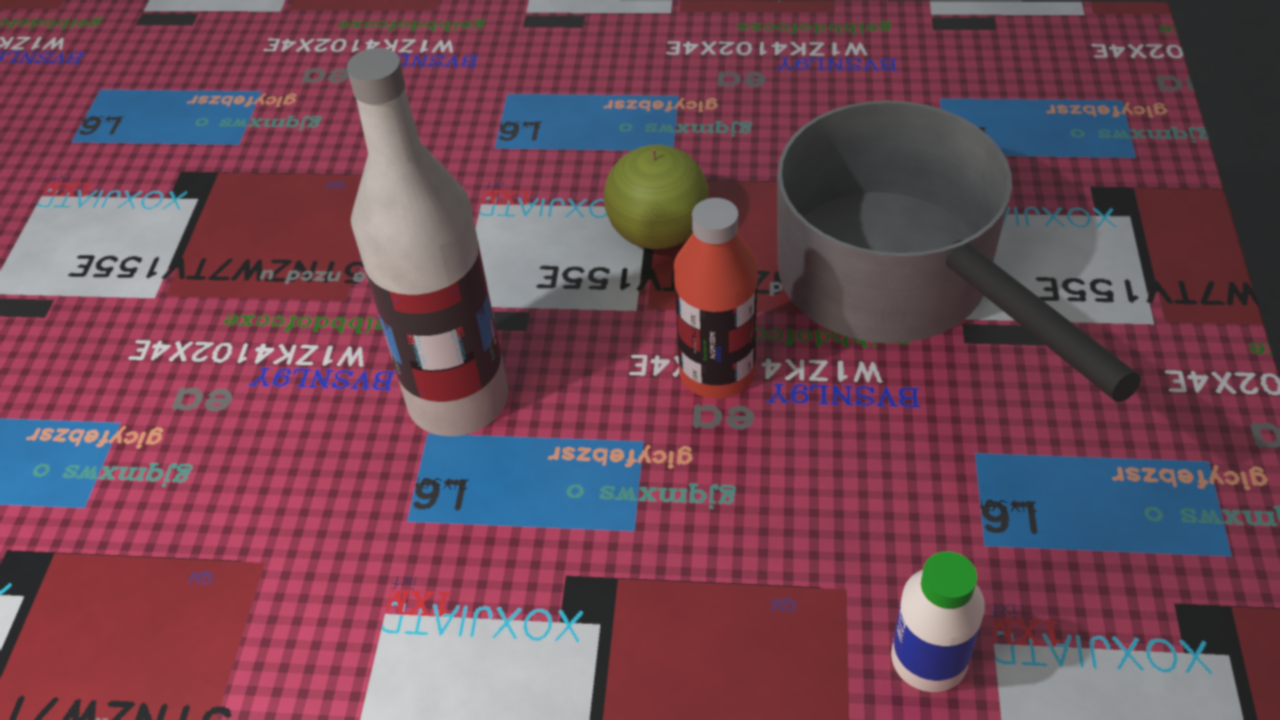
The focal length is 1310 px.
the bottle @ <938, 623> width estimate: 4.5cm
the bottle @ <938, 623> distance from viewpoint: 74.8cm
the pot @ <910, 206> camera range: 107.3cm
